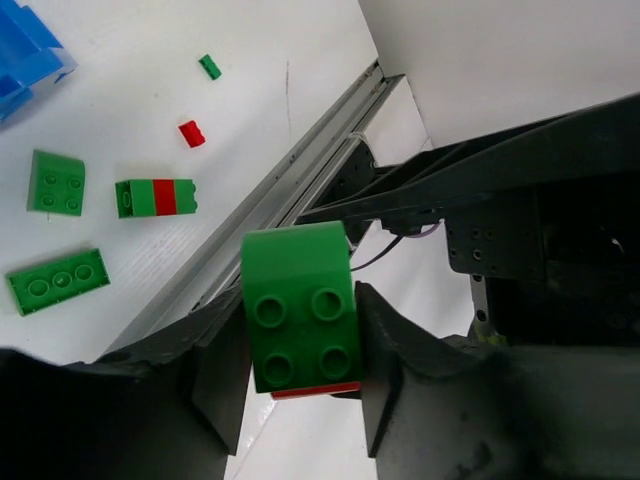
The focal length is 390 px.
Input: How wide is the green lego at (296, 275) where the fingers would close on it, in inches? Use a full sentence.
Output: Measured across, the green lego at (296, 275) comes to 1.2 inches.
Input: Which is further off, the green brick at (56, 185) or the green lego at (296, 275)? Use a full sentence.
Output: Of the green brick at (56, 185) and the green lego at (296, 275), the more remote from the camera is the green brick.
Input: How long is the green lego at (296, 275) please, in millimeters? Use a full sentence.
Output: Based on the photo, the length of the green lego at (296, 275) is estimated at 47 millimeters.
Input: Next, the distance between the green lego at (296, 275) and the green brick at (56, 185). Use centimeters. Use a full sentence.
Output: Going straight from the green lego at (296, 275) to the green brick at (56, 185) covers 26.4 centimeters.
